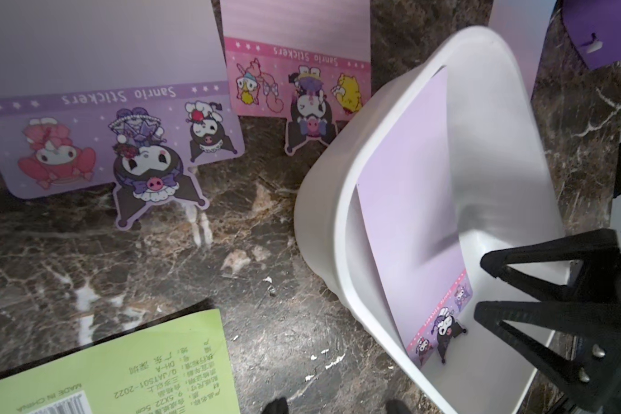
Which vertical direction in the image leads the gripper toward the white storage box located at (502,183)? up
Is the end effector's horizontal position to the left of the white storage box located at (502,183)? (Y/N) Y
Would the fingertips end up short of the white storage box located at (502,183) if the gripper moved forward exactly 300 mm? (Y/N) N
